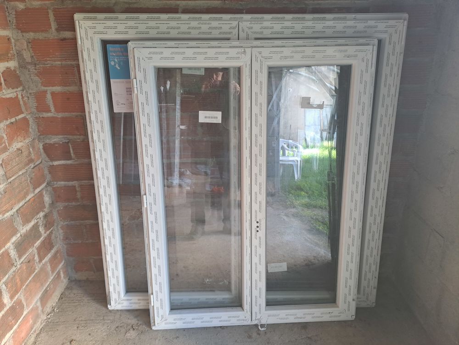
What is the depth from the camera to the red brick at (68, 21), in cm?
150.4
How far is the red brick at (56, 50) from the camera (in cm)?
154.7
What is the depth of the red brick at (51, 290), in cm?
177.3
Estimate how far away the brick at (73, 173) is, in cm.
176.2
